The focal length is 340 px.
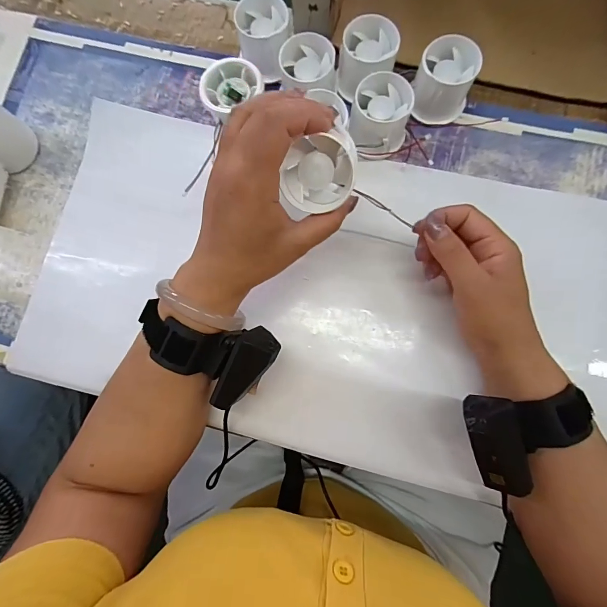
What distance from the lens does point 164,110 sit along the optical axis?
36.5 centimetres

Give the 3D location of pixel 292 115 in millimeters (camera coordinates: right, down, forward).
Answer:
(-6, -106, 191)

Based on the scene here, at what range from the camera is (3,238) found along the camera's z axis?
0.353 m

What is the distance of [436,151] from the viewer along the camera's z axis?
342mm

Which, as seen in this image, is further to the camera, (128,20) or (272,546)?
(128,20)

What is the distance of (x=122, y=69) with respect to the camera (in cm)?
37.2

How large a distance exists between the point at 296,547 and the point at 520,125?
420 millimetres

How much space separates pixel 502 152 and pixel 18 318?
510 mm

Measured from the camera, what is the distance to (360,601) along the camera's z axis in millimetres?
198

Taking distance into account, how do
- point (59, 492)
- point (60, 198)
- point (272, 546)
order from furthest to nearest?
point (60, 198), point (59, 492), point (272, 546)

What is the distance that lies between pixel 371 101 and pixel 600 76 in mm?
237

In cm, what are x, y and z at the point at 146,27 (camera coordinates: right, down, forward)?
(-17.5, -30.9, 38.1)

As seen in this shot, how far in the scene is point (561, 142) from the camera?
332 millimetres

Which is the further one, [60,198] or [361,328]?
[60,198]

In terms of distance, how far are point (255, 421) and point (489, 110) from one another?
1.253 feet

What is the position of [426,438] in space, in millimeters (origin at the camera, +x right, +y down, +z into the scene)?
(110, 121, 305)

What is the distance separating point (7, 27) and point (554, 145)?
59.4 cm

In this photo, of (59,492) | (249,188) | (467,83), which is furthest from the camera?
(467,83)

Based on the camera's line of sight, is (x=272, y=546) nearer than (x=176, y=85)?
Yes

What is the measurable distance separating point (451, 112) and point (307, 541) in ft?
1.286

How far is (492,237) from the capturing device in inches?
9.74

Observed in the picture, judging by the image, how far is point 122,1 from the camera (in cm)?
38.4

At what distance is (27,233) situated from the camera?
1.156ft
